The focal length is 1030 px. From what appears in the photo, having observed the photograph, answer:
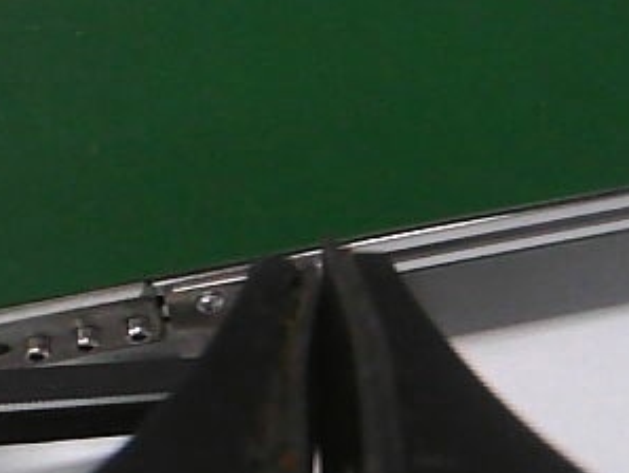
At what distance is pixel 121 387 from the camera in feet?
0.987

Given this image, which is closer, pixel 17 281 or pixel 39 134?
pixel 17 281

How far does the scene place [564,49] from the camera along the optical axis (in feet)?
1.101

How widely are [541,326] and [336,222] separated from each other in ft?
0.313

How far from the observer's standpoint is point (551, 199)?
1.006 ft

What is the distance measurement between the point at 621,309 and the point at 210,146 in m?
0.152

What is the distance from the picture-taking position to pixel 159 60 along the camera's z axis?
1.133 feet

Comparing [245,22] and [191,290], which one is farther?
[245,22]

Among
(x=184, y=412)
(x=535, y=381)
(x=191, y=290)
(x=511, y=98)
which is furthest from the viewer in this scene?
(x=535, y=381)

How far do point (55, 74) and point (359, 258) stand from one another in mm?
251

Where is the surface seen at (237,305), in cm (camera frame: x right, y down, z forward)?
(-0.8, 0.7, 10.6)

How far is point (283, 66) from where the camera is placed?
0.341m

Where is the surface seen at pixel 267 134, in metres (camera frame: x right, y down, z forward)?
(-0.015, -0.032, 0.327)

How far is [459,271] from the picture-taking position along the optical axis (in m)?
0.365

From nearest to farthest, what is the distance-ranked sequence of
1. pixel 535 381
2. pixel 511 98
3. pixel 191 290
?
pixel 191 290
pixel 511 98
pixel 535 381

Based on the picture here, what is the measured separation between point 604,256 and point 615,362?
0.039 metres

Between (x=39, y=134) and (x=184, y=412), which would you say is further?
(x=39, y=134)

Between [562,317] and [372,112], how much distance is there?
0.327 ft

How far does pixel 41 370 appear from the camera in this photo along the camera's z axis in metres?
0.299

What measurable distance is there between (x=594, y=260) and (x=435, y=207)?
91 mm

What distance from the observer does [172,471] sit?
7.6 cm

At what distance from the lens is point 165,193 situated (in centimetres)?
31.7

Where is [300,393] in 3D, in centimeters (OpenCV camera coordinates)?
(-0.1, 1.3, 9.1)
